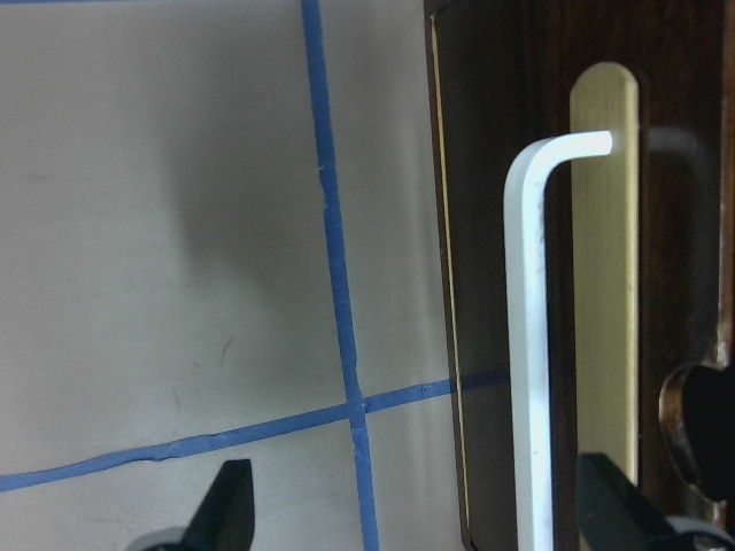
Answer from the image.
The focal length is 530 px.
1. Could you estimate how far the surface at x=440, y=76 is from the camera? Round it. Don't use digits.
Twenty-nine centimetres.
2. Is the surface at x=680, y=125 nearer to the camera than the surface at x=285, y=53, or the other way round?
The surface at x=680, y=125.
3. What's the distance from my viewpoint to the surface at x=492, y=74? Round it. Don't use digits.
Twenty-four centimetres.
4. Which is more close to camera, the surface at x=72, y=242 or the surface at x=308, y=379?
The surface at x=72, y=242.
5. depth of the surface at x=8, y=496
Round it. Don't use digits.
Twenty-eight centimetres.
